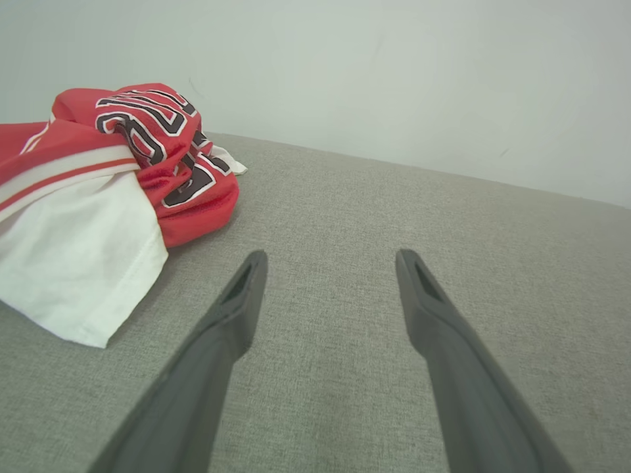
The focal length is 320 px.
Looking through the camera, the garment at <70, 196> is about 19 centimeters away.
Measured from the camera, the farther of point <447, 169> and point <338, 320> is point <447, 169>.
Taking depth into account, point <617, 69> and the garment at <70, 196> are 73 centimeters apart.
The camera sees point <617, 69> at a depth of 47 centimeters.
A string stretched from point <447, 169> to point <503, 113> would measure 13 centimeters.
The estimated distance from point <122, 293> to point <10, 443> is 9 centimeters.
